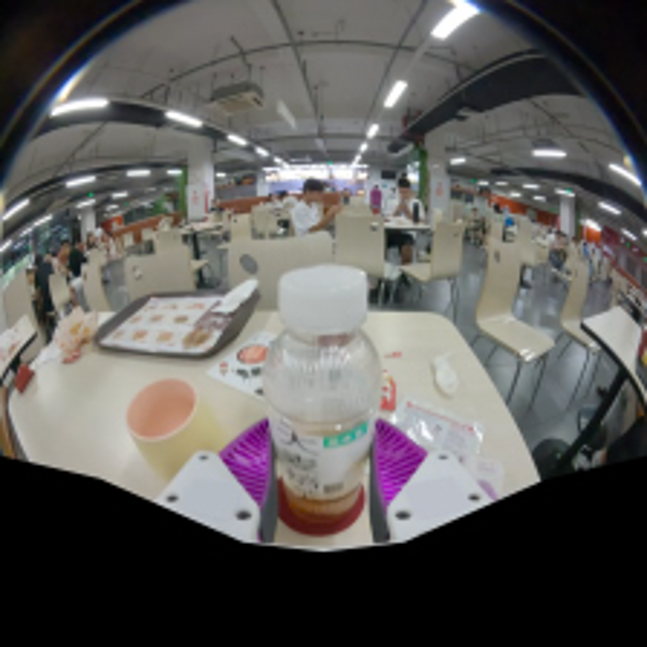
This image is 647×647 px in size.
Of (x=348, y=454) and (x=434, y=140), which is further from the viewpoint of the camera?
(x=434, y=140)

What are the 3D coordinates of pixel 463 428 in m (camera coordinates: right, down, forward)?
(0.173, 0.131, 0.257)

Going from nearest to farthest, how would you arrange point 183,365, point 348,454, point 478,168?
point 348,454 → point 183,365 → point 478,168

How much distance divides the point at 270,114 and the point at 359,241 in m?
5.146

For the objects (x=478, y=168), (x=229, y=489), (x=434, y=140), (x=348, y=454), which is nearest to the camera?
(x=229, y=489)

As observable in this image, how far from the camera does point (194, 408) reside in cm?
18.9

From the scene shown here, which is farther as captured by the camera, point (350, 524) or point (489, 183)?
point (489, 183)

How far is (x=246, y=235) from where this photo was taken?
3443 millimetres

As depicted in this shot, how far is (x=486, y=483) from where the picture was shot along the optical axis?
0.165m

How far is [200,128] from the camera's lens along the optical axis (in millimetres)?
3465

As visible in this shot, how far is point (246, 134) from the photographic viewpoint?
513.7 centimetres

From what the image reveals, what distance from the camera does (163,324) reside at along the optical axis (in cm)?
50.6

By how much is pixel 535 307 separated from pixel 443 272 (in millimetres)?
2043

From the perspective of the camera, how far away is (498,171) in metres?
5.243

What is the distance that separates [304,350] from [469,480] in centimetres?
8.0

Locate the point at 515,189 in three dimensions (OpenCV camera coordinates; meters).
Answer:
(5.879, -4.096, 5.103)

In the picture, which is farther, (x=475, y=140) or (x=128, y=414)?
(x=475, y=140)

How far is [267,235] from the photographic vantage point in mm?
3673

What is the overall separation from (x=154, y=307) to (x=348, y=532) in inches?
27.74

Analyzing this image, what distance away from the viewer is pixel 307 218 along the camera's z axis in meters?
2.437

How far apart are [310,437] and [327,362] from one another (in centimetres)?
3.2

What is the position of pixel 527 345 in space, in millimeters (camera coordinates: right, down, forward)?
(988, 109, 922)

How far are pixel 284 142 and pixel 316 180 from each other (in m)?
5.517
